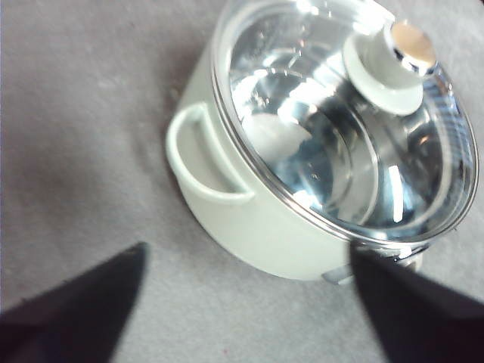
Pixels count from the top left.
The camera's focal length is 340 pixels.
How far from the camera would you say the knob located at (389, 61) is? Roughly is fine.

8 inches

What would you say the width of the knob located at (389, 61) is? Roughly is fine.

2 inches

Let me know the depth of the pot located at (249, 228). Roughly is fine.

10 inches

